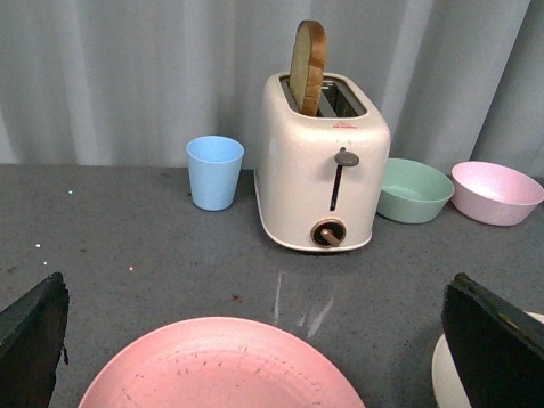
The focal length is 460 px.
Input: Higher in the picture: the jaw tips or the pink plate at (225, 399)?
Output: The jaw tips
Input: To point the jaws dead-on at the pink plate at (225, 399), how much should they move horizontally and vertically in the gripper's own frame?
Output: Right by 0.2 cm; down by 27.4 cm
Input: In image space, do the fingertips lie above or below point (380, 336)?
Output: Above
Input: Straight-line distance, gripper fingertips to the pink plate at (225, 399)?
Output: About 32.2 cm
